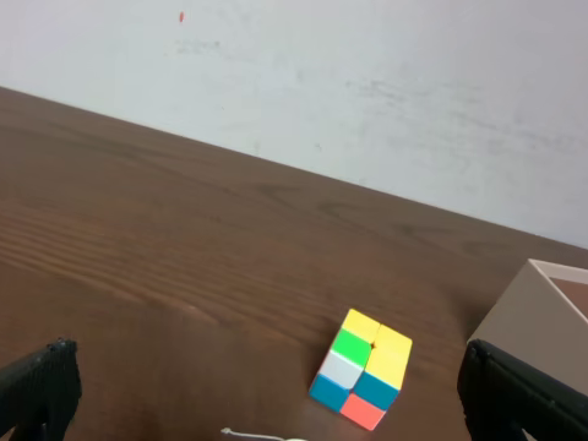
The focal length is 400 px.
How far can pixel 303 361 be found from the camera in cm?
31.1

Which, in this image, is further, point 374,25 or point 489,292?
point 374,25

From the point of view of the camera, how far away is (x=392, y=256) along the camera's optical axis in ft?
1.592

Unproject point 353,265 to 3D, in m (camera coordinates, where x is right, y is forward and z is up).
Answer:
(0.064, 0.446, -0.049)

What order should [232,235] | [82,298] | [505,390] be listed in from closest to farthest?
[505,390] → [82,298] → [232,235]

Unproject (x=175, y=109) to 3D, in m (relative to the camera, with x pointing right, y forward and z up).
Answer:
(-0.181, 0.596, 0.169)

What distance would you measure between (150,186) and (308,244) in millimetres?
200

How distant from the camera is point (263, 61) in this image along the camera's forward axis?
21.75 inches

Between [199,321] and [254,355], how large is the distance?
5.2 centimetres

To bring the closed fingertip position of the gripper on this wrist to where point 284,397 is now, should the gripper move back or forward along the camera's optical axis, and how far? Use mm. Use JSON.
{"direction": "forward", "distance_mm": 185}

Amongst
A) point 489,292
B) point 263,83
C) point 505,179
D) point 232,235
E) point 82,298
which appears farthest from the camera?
point 505,179

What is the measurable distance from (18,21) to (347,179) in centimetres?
54.1

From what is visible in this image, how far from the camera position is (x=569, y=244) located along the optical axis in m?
0.664

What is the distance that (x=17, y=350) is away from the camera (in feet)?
0.811

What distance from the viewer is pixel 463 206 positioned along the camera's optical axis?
640 mm

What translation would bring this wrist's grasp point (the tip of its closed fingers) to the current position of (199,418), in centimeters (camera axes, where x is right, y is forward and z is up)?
(-5.3, 15.3, -9.2)

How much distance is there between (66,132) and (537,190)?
0.684 meters

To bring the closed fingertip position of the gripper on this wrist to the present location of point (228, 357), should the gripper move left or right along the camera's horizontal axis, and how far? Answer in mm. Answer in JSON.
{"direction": "left", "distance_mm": 41}

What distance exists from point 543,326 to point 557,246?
0.435 m

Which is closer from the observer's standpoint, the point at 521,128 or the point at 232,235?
the point at 232,235

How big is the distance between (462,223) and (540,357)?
0.362 metres

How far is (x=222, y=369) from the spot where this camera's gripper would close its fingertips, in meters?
0.208

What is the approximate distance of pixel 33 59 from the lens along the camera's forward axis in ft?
1.876

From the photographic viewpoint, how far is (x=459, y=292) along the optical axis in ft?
1.514

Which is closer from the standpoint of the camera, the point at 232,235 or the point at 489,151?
the point at 232,235

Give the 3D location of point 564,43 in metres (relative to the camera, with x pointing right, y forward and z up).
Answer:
(0.335, 0.518, 0.221)

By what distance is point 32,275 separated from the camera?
0.304m
